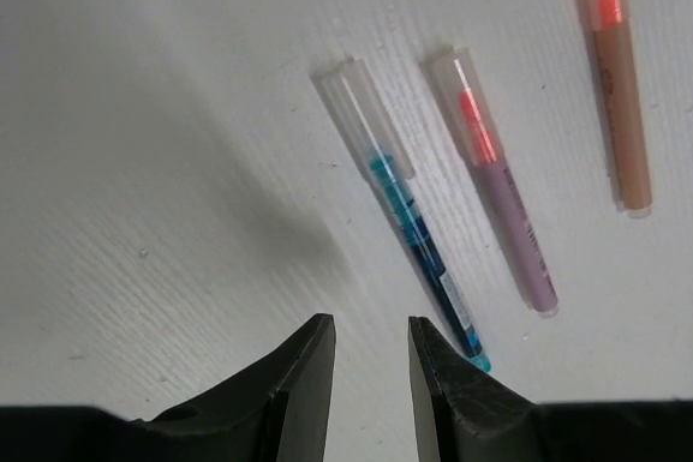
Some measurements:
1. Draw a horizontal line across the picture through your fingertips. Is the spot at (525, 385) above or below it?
The spot at (525, 385) appears below the fingertips in the picture.
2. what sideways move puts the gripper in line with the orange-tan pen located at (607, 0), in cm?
Something like 8.0 centimeters right.
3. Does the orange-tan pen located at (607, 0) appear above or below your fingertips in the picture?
The orange-tan pen located at (607, 0) appears above the fingertips in the picture.
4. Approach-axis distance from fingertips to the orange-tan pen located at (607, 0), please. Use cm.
Around 8.9 centimeters forward.
